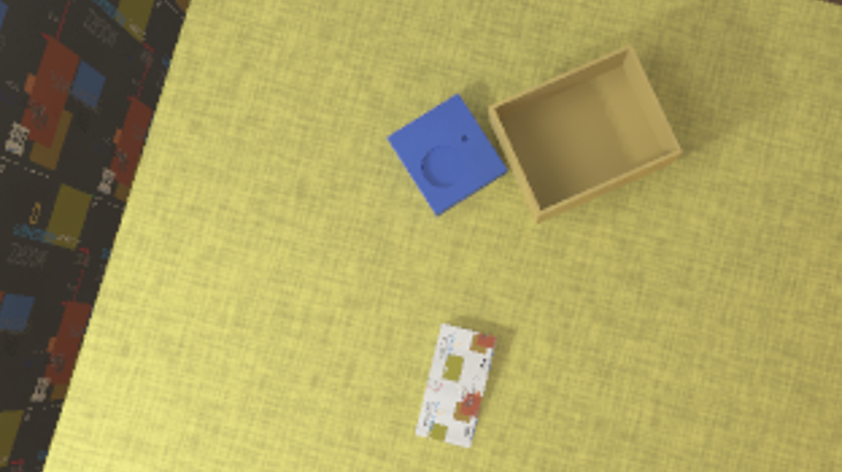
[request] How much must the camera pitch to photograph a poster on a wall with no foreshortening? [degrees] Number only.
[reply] 82
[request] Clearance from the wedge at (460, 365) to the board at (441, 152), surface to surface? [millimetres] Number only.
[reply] 87
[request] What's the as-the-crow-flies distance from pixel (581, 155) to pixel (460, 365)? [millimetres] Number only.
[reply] 197
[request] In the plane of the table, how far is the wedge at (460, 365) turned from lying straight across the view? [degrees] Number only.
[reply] 76
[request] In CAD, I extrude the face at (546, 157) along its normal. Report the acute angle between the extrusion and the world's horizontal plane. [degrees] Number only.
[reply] 90
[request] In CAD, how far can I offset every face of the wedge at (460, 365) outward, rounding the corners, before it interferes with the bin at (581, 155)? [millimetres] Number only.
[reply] 97
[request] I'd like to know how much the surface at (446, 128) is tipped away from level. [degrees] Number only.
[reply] 0
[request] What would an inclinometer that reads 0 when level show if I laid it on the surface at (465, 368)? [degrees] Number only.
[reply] 8
